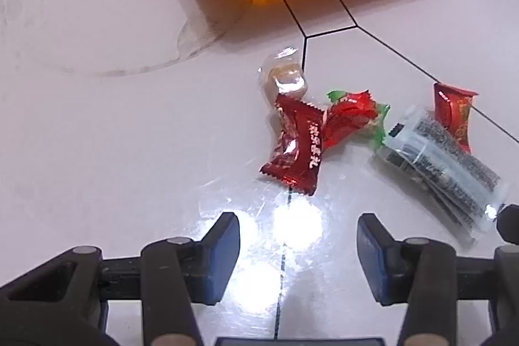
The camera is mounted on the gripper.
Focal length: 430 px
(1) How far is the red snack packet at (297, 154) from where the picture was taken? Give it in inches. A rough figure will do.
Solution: 10 in
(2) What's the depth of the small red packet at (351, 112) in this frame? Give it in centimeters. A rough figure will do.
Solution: 24 cm
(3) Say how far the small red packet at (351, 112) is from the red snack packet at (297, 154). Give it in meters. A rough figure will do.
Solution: 0.04 m
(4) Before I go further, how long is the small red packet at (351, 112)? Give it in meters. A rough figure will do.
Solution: 0.03 m
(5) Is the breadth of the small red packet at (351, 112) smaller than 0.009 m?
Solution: no
